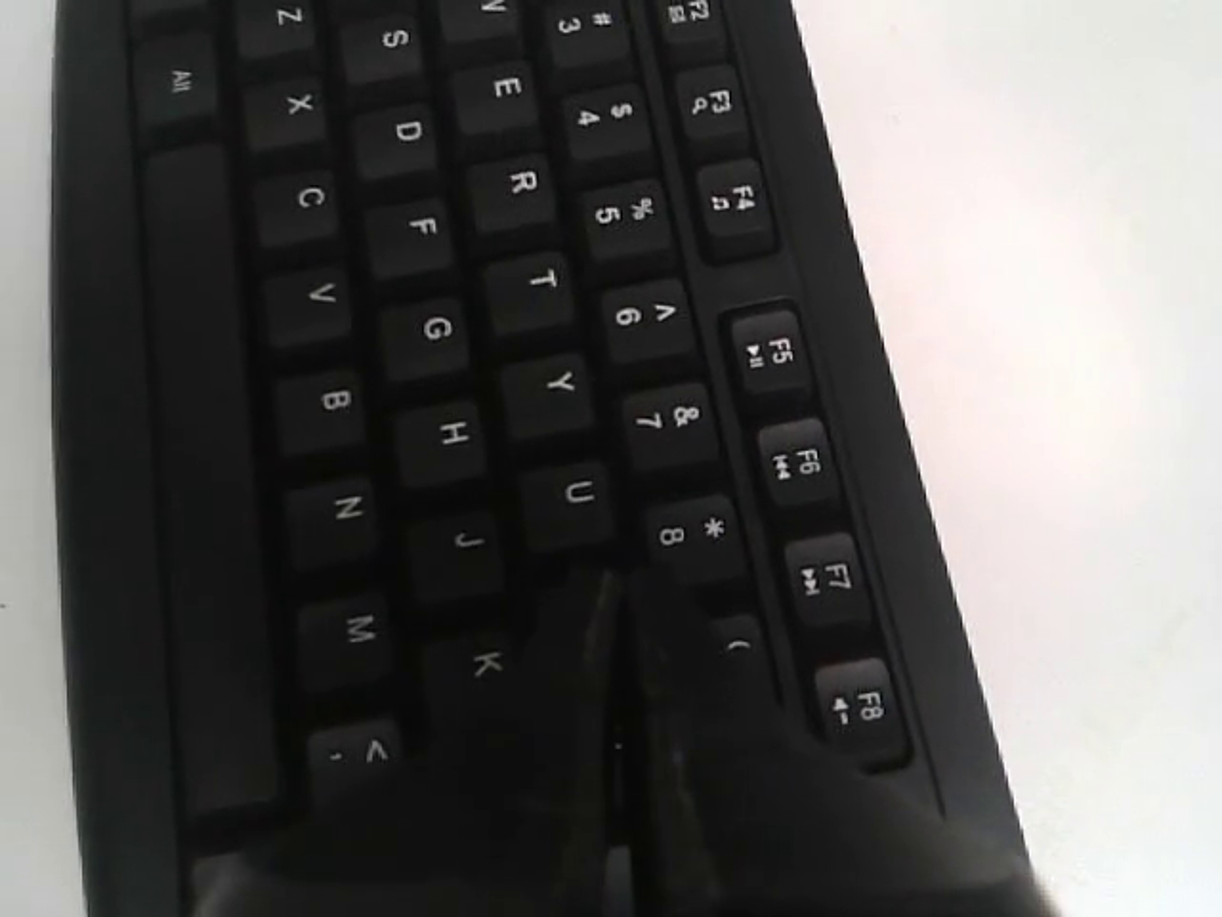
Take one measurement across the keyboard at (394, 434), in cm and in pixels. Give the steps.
Physical size ≈ 14.2 cm
Endpoints: (60, 462), (894, 394)
Apparent size = sqrt((894 - 60)^2 + (462 - 394)^2) = 837 px
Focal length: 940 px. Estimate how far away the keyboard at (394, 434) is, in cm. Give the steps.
Distance = focal length * physical size / apparent size = 940 * 14.2 / 837 = 15.9 cm
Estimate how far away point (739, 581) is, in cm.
14.7
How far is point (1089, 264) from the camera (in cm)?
17.6
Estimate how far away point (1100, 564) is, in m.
0.16
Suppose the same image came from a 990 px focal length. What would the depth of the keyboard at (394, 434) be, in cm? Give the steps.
Distance = focal length * physical size / apparent size = 990 * 14.2 / 837 = 16.8 cm
